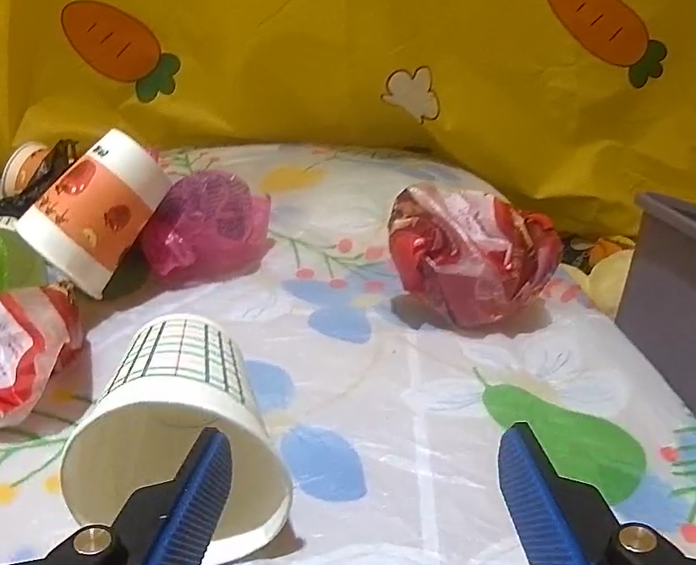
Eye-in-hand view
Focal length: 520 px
> Depth to the point at (288,307), please. Answer in a sentence.
I'd say 30.4 cm.
> Depth to the point at (60,225), please. Answer in a sentence.
I'd say 24.9 cm.
> Depth to the point at (183,194), please. Answer in a sentence.
I'd say 29.7 cm.
> Depth to the point at (92,63), please. Answer in a sentence.
I'd say 52.7 cm.
